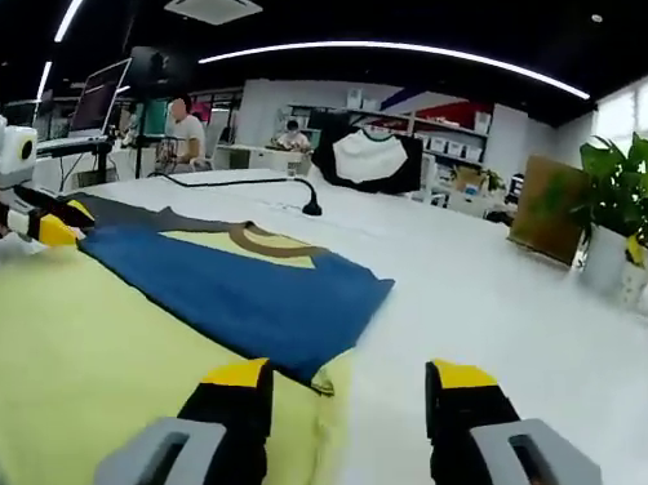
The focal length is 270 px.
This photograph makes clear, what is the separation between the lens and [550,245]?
0.53m

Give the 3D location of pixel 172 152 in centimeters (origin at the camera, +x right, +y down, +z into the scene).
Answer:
(-131.3, -75.5, 198.7)

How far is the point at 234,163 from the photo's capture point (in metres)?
4.04

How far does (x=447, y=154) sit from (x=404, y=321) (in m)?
4.86

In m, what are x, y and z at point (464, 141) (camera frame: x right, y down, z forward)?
(2.483, -1.838, 4.190)

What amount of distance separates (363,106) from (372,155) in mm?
4582

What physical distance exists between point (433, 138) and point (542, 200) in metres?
4.41

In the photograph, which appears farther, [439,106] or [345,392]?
[439,106]

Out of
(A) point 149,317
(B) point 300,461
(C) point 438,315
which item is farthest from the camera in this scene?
(C) point 438,315

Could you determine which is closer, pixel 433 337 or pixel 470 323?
pixel 433 337

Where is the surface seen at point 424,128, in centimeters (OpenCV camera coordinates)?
(180.1, -211.0, 445.0)

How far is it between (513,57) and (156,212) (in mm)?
4152

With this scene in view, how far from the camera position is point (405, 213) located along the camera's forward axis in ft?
2.24

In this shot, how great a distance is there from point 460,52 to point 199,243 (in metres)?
3.87

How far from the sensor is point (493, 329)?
0.689ft

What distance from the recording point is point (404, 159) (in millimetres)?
1033

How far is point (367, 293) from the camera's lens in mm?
236

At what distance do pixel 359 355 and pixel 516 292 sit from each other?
26.8cm

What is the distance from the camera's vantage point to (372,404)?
0.13 metres

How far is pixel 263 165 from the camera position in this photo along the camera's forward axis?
3.41 meters

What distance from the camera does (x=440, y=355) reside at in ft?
0.57

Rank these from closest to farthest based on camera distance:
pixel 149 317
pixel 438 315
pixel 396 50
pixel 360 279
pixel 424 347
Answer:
pixel 149 317 → pixel 424 347 → pixel 438 315 → pixel 360 279 → pixel 396 50

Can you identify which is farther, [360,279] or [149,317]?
[360,279]
